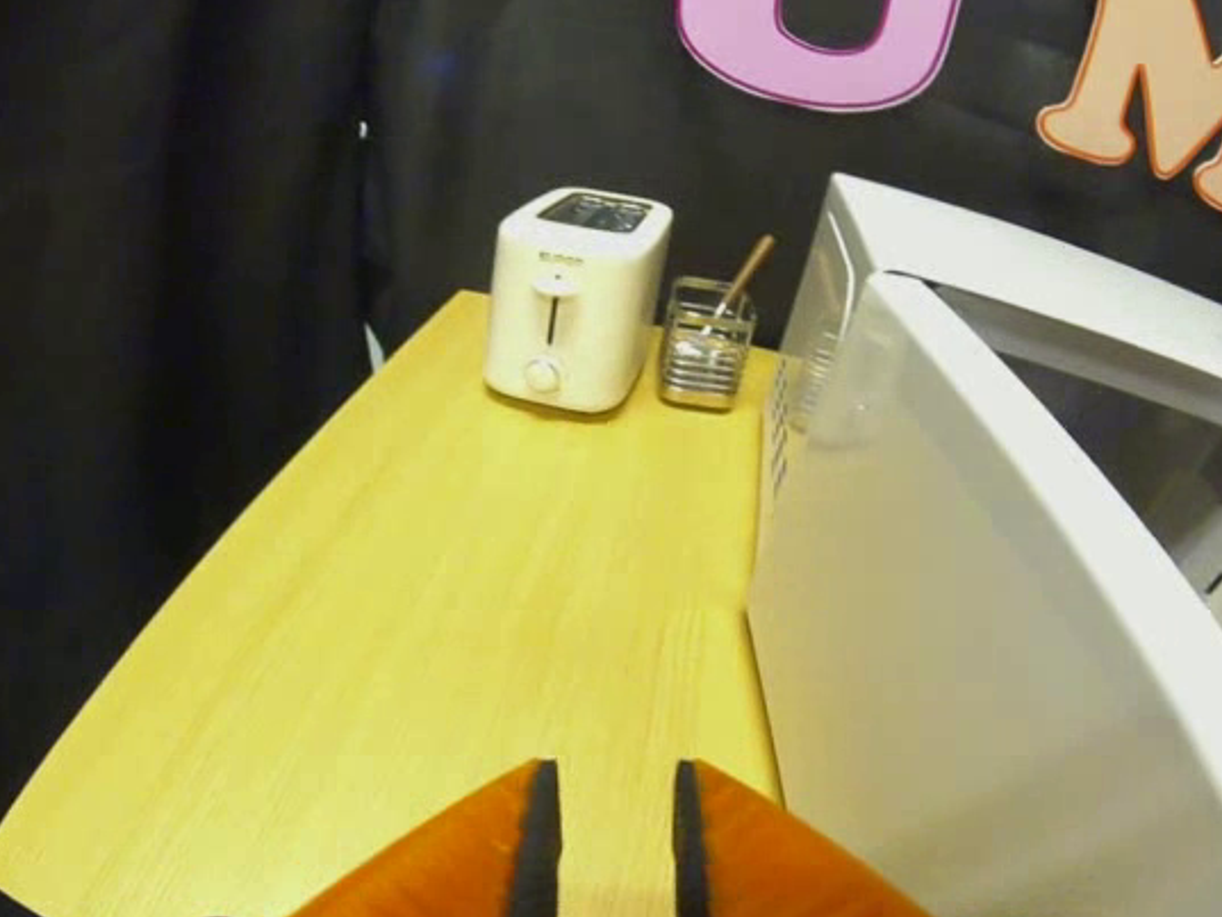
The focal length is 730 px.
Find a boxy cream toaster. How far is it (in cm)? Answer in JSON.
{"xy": [583, 244], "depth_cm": 51.3}
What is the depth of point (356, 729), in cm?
30.7
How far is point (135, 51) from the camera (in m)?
0.349
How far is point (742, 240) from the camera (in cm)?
73.1
